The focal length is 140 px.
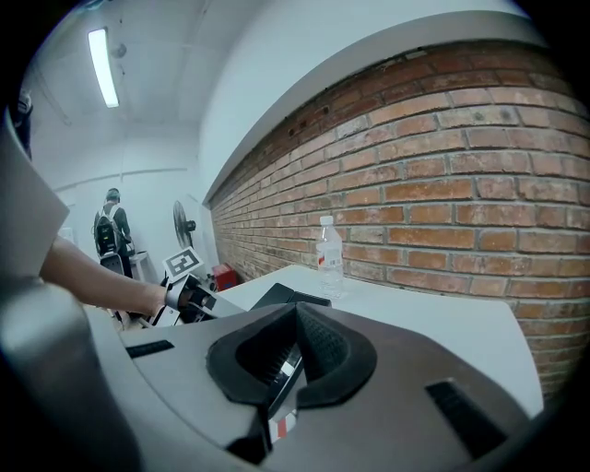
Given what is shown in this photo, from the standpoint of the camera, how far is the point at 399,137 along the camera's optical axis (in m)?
0.278

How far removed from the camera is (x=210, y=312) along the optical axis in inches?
6.69

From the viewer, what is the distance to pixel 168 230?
6.379 ft

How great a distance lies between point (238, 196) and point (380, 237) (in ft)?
3.708

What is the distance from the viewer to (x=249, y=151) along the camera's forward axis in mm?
793

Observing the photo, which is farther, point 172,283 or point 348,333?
point 172,283

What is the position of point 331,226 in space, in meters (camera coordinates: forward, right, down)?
(0.335, 0.088, -0.022)

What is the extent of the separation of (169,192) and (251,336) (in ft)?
9.859

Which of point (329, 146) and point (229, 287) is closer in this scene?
point (329, 146)

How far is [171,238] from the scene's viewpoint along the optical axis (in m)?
1.976

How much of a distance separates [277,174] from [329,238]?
51.1 centimetres

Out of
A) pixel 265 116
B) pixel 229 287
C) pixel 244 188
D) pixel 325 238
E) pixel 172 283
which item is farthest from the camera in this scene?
pixel 229 287

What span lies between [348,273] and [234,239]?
1.263 metres

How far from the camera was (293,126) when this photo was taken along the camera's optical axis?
54.7 centimetres

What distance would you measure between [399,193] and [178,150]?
10.794 feet

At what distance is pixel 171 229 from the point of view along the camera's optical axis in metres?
1.973

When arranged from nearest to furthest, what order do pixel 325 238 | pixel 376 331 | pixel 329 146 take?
1. pixel 376 331
2. pixel 325 238
3. pixel 329 146

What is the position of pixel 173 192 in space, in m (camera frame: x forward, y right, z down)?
(1.962, -2.175, -0.768)

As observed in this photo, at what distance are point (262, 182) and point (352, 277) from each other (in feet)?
2.363

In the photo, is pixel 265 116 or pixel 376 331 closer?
pixel 376 331

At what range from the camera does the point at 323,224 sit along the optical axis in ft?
1.122

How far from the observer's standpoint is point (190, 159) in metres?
2.068

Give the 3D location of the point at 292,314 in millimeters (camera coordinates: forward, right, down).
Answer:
(96, -2, 60)
